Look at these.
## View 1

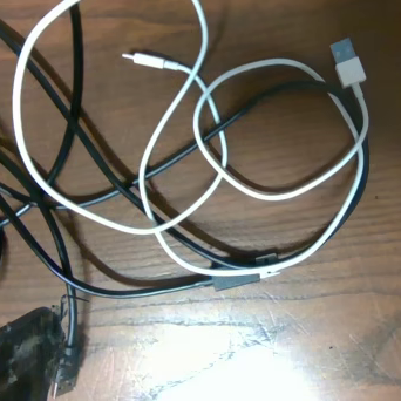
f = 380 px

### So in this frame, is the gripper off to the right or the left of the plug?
left

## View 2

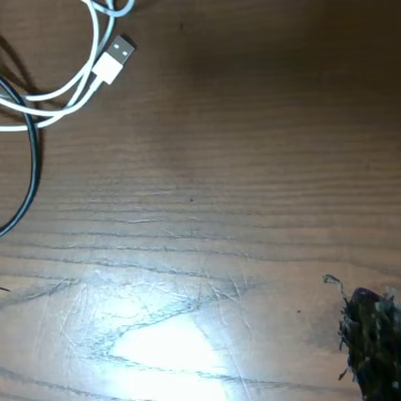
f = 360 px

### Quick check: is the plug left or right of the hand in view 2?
left

